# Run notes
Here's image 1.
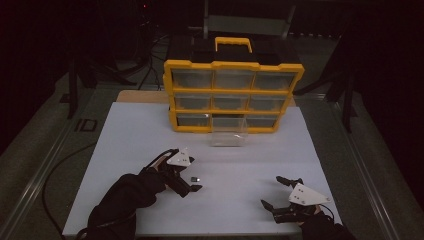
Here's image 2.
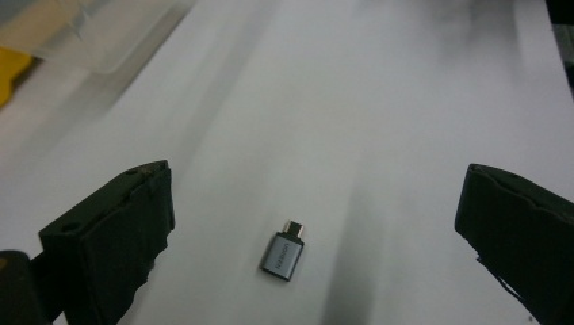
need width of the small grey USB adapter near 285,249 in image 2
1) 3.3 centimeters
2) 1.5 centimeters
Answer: 2)
